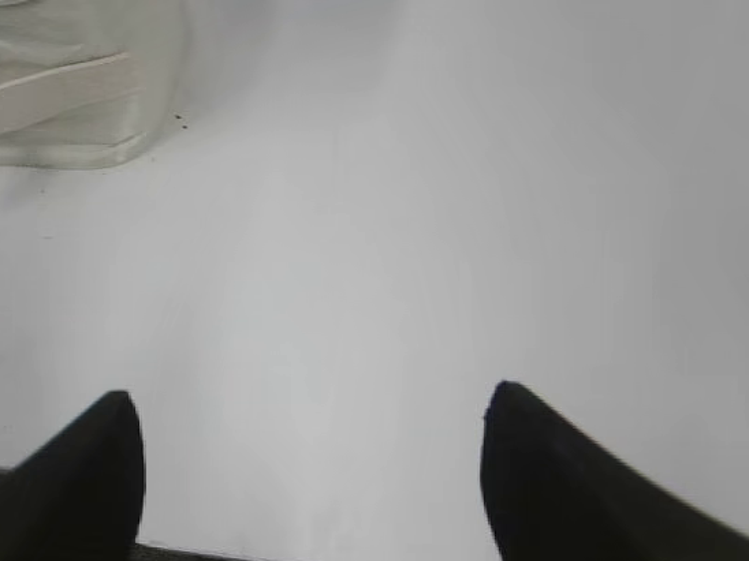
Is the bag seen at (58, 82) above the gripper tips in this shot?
Yes.
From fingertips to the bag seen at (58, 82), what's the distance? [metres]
The gap is 0.275 metres.
